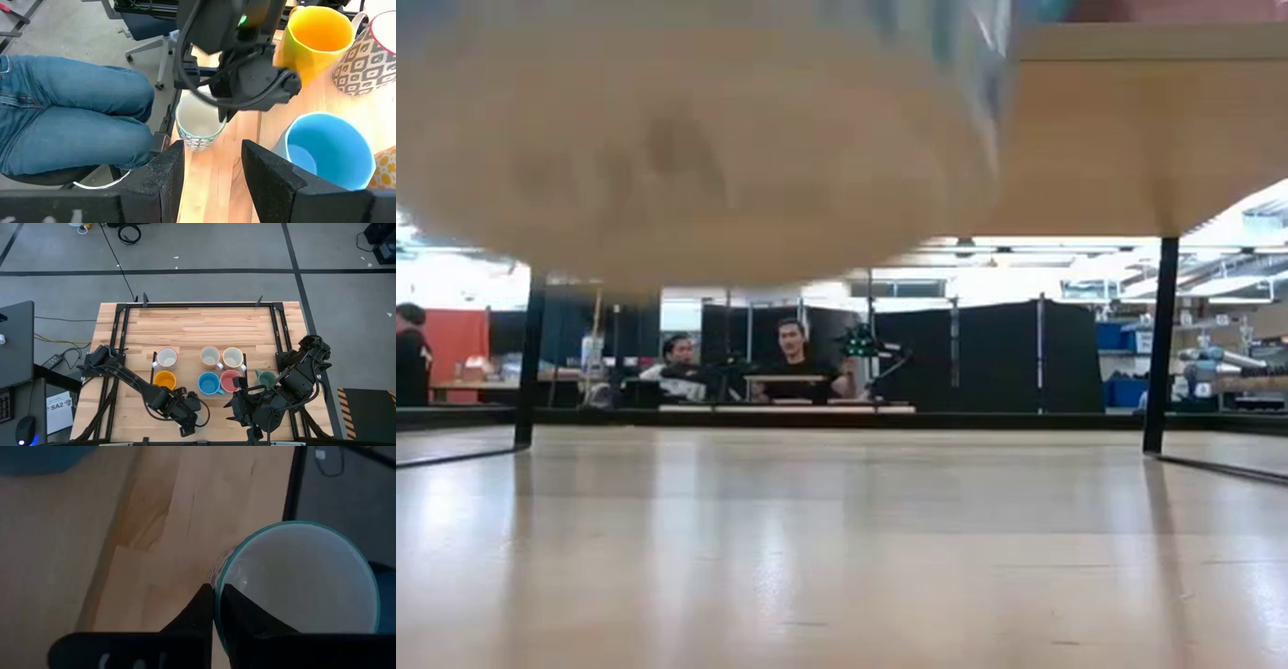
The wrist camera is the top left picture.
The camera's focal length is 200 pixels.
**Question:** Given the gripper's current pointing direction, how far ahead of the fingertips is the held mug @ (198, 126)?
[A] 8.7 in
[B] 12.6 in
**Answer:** [A]

